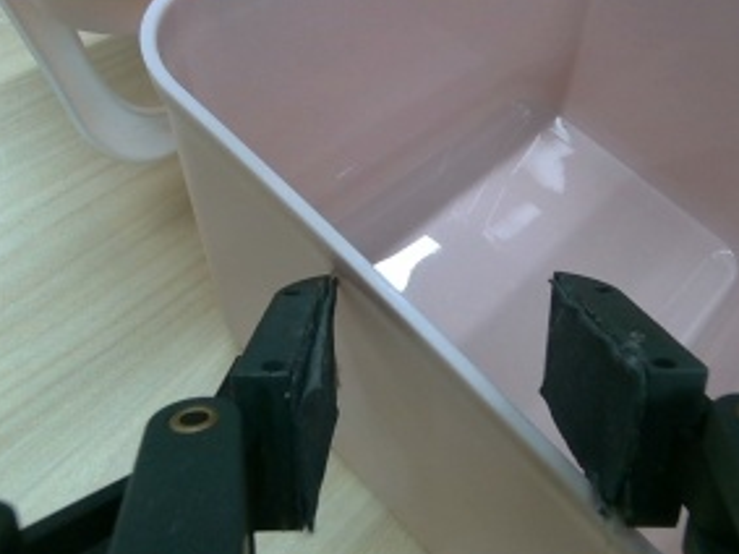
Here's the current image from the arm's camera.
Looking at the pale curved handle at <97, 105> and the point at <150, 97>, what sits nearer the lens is the pale curved handle at <97, 105>.
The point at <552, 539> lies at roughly 3.5 inches from the camera.
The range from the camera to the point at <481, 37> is 9.0 inches.
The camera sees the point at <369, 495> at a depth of 7.6 inches.
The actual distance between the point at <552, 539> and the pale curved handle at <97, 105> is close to 6.8 inches.
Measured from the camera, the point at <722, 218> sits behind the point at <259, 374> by 7.5 inches.
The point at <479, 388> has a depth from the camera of 3.1 inches.
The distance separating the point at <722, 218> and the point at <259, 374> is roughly 10.5 inches.
